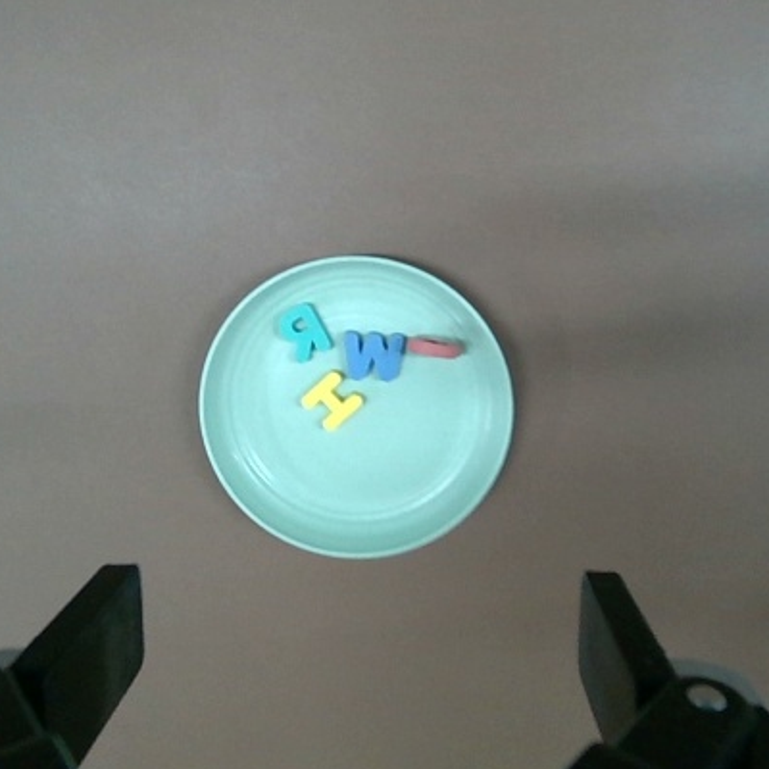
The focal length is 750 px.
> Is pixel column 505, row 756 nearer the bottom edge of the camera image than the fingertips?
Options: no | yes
yes
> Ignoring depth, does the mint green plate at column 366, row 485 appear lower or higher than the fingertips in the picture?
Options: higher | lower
higher
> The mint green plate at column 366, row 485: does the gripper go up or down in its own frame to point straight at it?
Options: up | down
down
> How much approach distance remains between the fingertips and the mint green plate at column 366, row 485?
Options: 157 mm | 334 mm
334 mm
